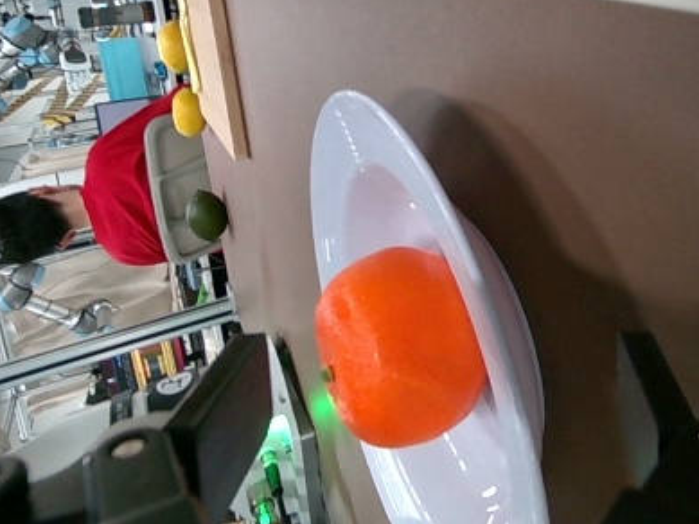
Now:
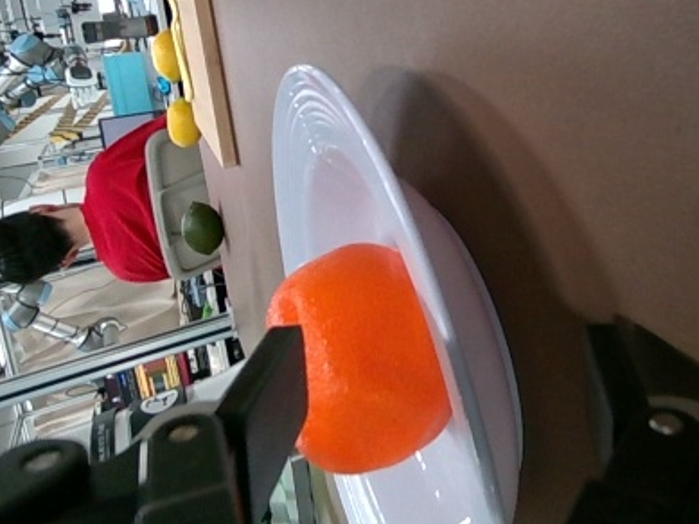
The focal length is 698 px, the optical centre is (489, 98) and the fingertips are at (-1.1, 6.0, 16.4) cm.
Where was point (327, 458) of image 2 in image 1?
[375, 434]
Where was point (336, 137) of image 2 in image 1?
[382, 155]
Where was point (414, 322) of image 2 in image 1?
[452, 317]
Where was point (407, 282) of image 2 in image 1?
[447, 283]
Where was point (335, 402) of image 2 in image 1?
[383, 386]
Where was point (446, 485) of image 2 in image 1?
[472, 458]
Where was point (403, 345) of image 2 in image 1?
[443, 337]
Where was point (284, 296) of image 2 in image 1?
[336, 294]
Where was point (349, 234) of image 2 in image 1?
[383, 237]
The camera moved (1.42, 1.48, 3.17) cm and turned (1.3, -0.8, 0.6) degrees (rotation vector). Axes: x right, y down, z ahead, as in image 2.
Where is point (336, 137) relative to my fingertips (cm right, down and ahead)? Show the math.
Same point in image 1: (382, 155)
Lens distortion: small
With the camera's turn undone = (382, 155) rotated by (-1.3, 0.8, -0.6) degrees = (392, 172)
Shift in x = 392 - 336 = 56 px
Pixels from centre = 392 - 489 = -97 px
Depth = (focal length · move right - pixels from centre · move ahead) / shift = (698 · 1.42 - (-97) · 3.17) / 56 = (991.16 - (-307.49)) / 56 = 1298.65 / 56 = 23.2 cm
Right of the camera = (x - centre x) · depth / focal length = (336 - 489) · 23.2 / 698 = -5.1 cm
Down from the camera = (y - centre y) · depth / focal length = (137 - 98) · 23.2 / 698 = 1.3 cm
Offset = (right, down, depth) - fingertips = (-5.1, 1.3, 23.2) - (-1.1, 6.0, 16.4) = (-4.0, -4.7, 6.8) cm
Would closing now pinch that exact spot? no
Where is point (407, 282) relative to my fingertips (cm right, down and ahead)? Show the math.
Same point in image 1: (447, 283)
Lens distortion: small
With the camera's turn undone = (447, 283) rotated by (-1.3, 0.8, -0.6) degrees = (459, 300)
Shift in x = 459 - 407 = 52 px
Pixels from centre = 459 - 489 = -30 px
Depth = (focal length · move right - pixels from centre · move ahead) / shift = (698 · 1.42 - (-30) · 3.17) / 52 = (991.16 - (-95.1)) / 52 = 1086.26 / 52 = 20.9 cm
Right of the camera = (x - centre x) · depth / focal length = (407 - 489) · 20.9 / 698 = -2.5 cm
Down from the camera = (y - centre y) · depth / focal length = (282 - 98) · 20.9 / 698 = 5.5 cm
Offset = (right, down, depth) - fingertips = (-2.5, 5.5, 20.9) - (-1.1, 6.0, 16.4) = (-1.4, -0.5, 4.5) cm
Would closing now pinch that exact spot? no
